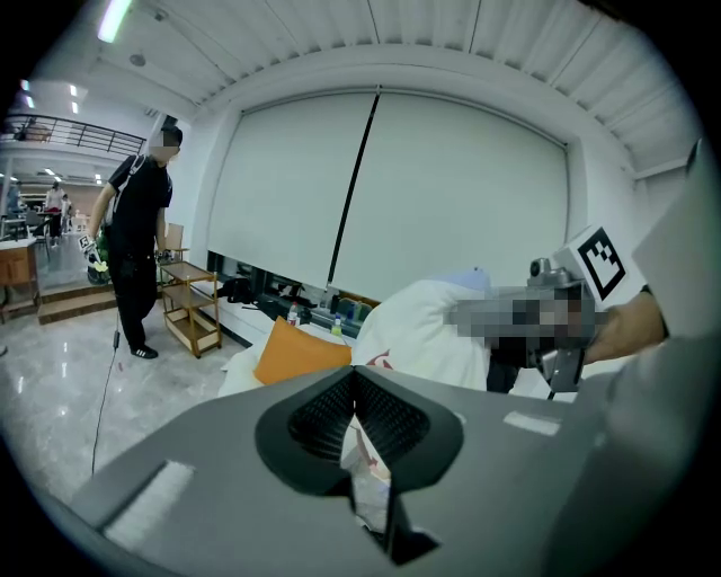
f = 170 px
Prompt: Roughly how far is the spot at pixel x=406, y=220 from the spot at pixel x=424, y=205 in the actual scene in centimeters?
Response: Close to 16.5 cm.

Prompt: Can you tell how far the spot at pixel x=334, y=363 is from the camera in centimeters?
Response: It's 84.8 cm away.

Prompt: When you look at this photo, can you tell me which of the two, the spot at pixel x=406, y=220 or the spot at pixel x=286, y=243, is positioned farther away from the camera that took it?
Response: The spot at pixel x=286, y=243 lies farther out.

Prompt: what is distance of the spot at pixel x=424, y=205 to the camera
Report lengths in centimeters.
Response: I'd say 107.2 cm.

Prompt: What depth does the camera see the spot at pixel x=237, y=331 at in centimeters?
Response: About 141.0 cm.

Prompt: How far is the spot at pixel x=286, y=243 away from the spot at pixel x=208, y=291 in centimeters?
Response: The distance is about 107.0 cm.

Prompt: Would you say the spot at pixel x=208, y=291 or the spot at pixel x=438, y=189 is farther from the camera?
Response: The spot at pixel x=208, y=291 is more distant.

